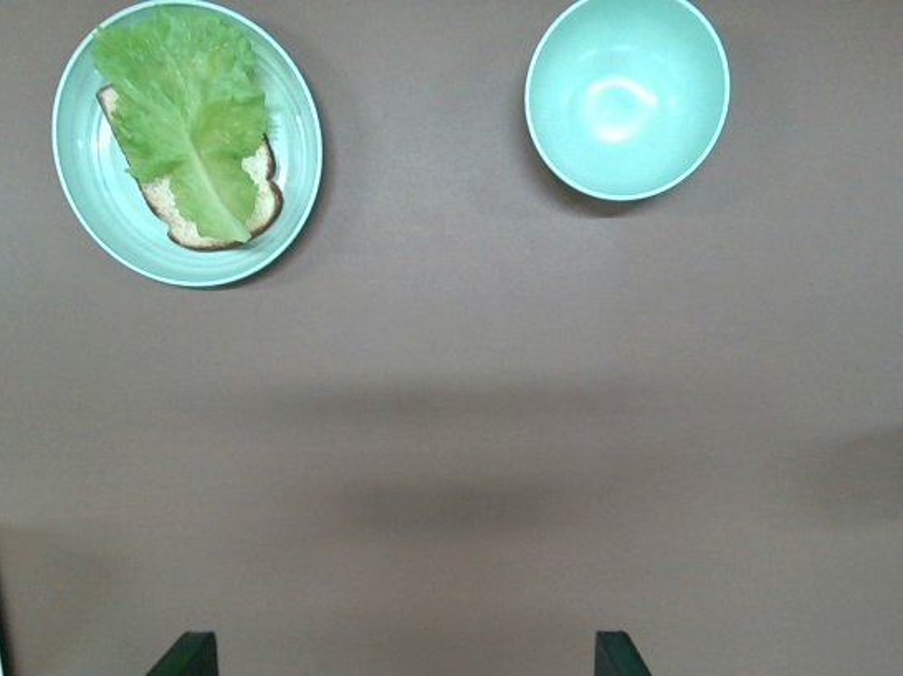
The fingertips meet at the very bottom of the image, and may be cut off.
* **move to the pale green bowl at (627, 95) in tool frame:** right: 14.0 cm; up: 25.9 cm; forward: 32.1 cm
